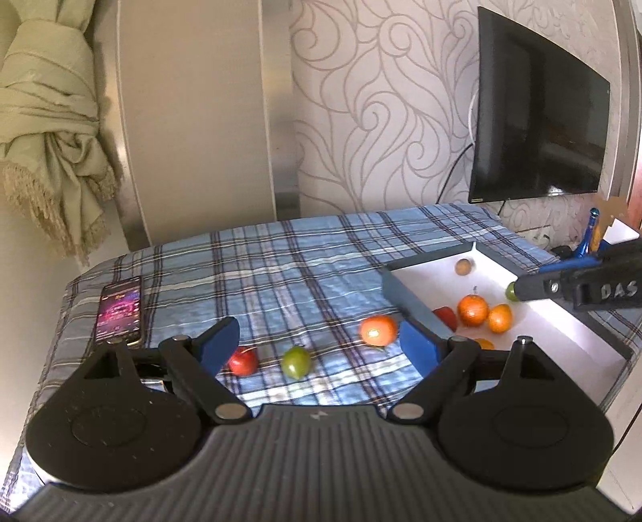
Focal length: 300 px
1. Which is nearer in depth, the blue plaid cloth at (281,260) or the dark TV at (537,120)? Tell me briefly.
The blue plaid cloth is nearer.
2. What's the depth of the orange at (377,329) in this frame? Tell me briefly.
Depth: 11.5 inches.
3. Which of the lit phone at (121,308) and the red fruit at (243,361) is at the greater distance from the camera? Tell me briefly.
The lit phone is further away.
